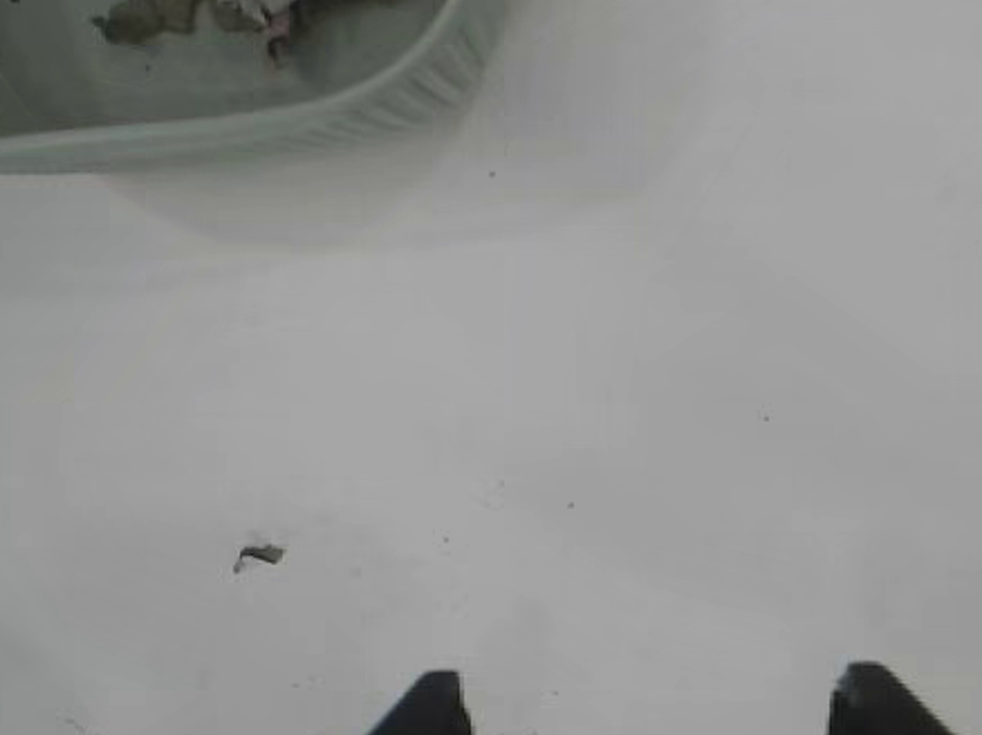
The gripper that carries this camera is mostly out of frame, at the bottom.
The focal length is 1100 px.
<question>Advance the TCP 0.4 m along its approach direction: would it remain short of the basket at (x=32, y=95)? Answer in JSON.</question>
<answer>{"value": false}</answer>
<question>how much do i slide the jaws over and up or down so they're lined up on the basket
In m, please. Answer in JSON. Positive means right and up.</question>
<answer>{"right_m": -0.148, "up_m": 0.043}</answer>
